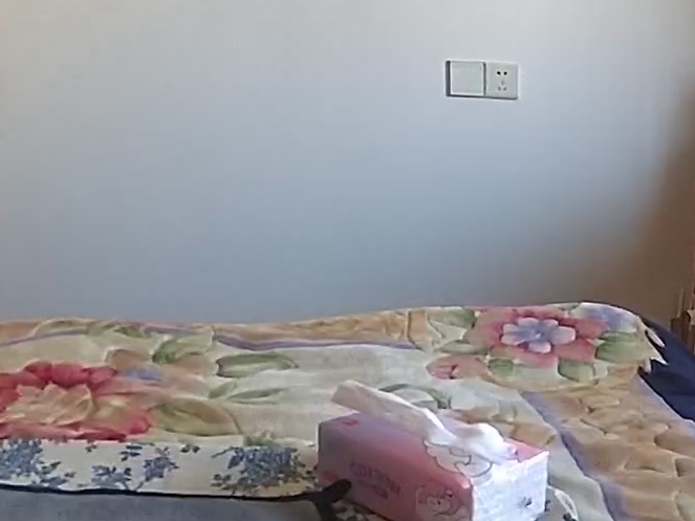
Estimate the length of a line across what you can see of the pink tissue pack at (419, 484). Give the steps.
Real size ≈ 17.8 cm
Edge pixels: (318, 467), (544, 507)
Size in the image = sqrt((544 - 318)^2 + (507 - 467)^2) = 230 px
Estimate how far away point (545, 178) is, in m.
1.768
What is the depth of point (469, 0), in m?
1.665
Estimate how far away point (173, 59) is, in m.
1.747
